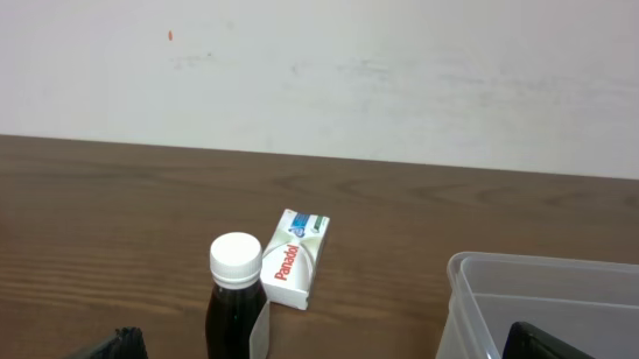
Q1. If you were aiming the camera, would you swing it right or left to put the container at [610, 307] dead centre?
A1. right

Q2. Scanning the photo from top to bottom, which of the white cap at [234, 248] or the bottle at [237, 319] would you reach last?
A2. the bottle

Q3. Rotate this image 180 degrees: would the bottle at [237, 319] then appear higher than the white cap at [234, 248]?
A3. yes

